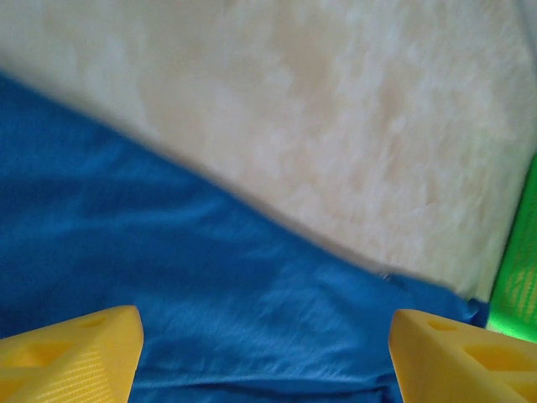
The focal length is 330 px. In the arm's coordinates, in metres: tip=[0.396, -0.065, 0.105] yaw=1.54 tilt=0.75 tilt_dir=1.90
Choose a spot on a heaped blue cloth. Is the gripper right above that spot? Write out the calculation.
Heaped blue cloth: at (256, 316)
Going straight down, the gripper lands at: (151, 249)
Offset right in the image ≈ 0.058 m
Offset up in the image ≈ -0.054 m
Image right, in the arm's axes = (cos(yaw), sin(yaw)) = (cos(1.54), sin(1.54)) = (0.031, 1.000)
Image up, in the arm's axes = (-sin(yaw), cos(yaw)) = (-1.000, 0.031)
Move = offset right * image right + offset up * image up = 0.058 * (0.031, 1.000) + (-0.054) * (-1.000, 0.031) = (0.056, 0.056) m
New position = tip + move = (0.396, -0.065) + (0.056, 0.056) = (0.452, -0.009) m
Length of the move = sqrt(0.056^2 + 0.056^2) = 0.079 m
Lined up (within 0.02 m)? 0.079 >= 0.02, so no
